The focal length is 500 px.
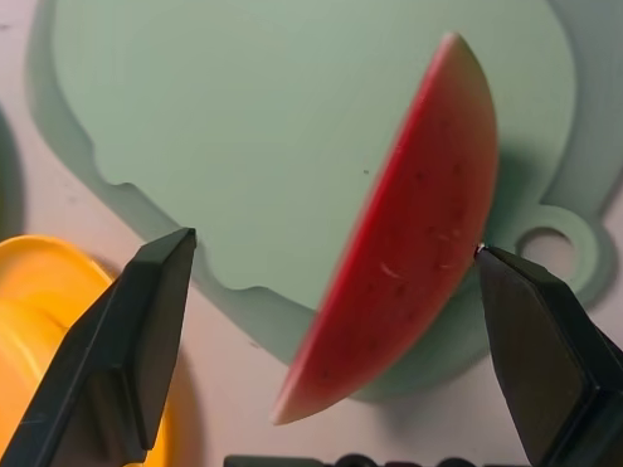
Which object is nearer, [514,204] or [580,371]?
[580,371]

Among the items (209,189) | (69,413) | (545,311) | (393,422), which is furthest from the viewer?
(209,189)

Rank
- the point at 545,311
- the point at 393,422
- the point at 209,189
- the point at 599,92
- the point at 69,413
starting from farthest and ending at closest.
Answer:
the point at 209,189
the point at 393,422
the point at 599,92
the point at 545,311
the point at 69,413

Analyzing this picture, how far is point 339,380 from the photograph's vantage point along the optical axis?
0.17m

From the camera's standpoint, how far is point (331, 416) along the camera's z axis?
23.7 centimetres

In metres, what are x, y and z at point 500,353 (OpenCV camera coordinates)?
(0.042, 0.027, 0.112)

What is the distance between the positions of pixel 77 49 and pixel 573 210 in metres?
0.30

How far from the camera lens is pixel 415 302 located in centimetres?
17.6

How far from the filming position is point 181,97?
0.894 ft

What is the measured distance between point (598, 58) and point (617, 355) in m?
0.14

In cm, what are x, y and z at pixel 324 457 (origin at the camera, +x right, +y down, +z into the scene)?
(0.6, 10.8, 24.0)

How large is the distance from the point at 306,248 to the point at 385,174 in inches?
3.65

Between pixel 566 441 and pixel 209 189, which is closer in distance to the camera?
pixel 566 441

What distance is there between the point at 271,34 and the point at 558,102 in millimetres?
135

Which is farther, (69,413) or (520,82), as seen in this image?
(520,82)

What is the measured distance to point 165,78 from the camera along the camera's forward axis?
0.28m

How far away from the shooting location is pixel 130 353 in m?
0.08

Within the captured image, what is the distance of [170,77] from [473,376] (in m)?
0.22

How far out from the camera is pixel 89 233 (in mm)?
319

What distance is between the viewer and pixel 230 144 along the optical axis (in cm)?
25.6

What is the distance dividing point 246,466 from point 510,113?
0.567ft

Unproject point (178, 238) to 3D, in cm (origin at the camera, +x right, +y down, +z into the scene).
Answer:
(-3.1, 0.1, 11.5)

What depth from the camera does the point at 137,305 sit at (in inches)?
3.51
